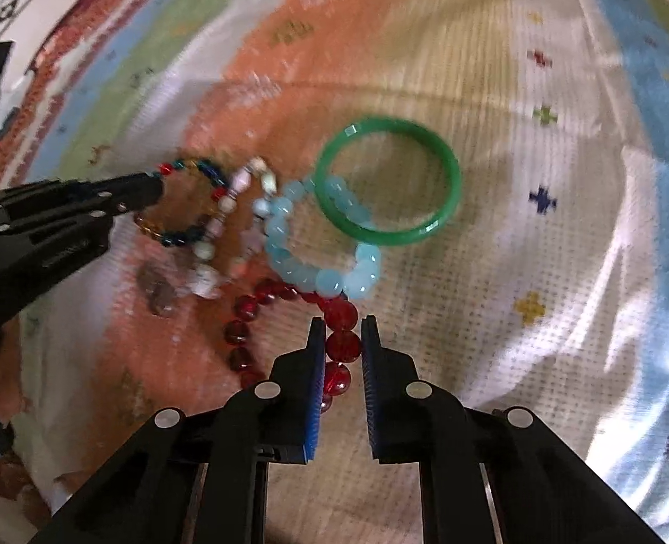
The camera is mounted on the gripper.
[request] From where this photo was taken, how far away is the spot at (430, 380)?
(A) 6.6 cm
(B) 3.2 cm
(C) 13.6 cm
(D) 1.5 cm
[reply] (C)
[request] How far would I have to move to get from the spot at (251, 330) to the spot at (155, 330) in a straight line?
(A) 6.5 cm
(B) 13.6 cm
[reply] (A)
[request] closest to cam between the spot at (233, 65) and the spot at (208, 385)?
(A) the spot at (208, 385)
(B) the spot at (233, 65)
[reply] (A)
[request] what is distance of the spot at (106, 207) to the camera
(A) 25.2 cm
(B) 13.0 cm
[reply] (B)
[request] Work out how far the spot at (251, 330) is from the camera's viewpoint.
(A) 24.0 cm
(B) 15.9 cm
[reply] (B)
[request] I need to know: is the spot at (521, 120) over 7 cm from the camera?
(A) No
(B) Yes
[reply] (B)
